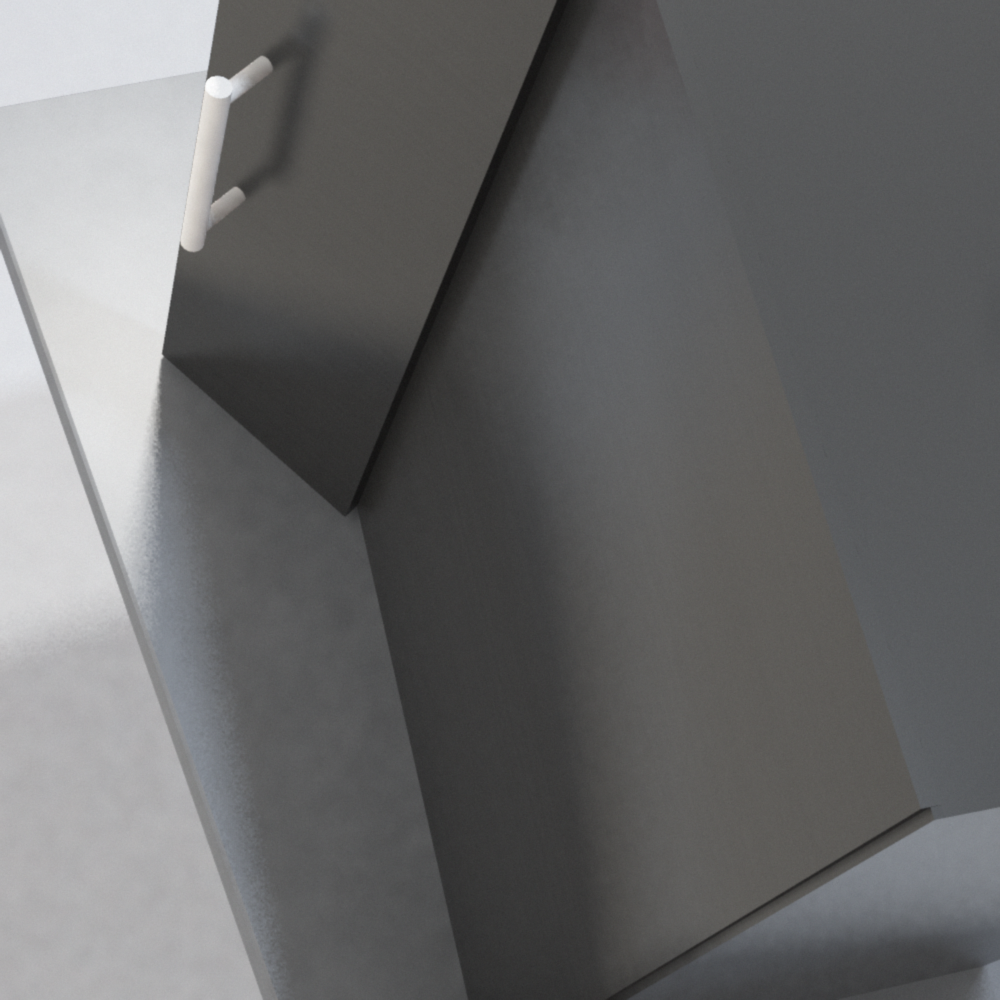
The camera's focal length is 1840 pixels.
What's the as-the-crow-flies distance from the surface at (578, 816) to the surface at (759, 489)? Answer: approx. 0.232 m
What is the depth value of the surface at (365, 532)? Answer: approx. 1.013 m
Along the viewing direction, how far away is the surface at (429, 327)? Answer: approx. 0.843 m
